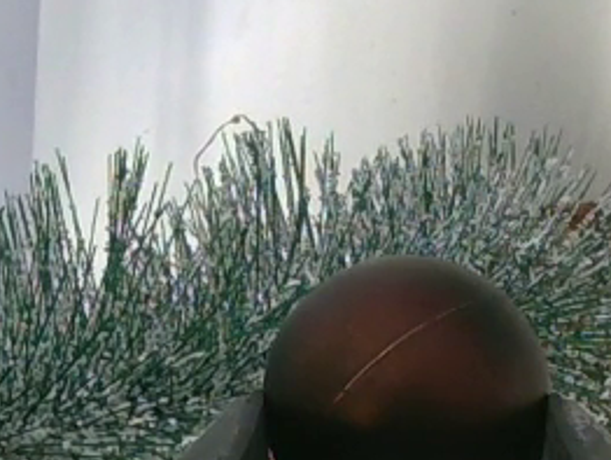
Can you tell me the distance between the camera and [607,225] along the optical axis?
0.866 feet

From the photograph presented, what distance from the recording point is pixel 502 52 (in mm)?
370

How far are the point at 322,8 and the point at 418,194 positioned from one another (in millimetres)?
235

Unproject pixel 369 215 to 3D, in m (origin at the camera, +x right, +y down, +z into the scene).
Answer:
(0.017, -0.003, 0.243)

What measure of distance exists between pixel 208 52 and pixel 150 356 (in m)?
0.381

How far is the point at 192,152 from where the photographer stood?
22.38 inches

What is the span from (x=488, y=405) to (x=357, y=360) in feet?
0.067

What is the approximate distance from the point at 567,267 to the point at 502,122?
124 millimetres

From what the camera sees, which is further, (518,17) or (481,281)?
(518,17)

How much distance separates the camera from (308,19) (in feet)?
1.569

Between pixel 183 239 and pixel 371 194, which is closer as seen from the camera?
pixel 183 239

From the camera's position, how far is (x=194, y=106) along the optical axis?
22.42 inches

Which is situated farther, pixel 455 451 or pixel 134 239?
pixel 134 239

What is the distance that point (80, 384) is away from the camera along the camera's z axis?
19.3 centimetres

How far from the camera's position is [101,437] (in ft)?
0.633

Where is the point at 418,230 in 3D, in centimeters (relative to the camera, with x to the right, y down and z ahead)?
(3.1, 0.0, 24.7)

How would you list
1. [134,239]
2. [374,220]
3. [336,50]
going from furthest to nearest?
1. [336,50]
2. [374,220]
3. [134,239]

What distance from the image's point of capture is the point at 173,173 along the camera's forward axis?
1.925ft

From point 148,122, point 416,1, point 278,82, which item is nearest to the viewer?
point 416,1

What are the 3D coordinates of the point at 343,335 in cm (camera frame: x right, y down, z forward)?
(0.6, 1.6, 13.7)

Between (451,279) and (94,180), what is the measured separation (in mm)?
564

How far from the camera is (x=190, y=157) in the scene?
57.1 cm
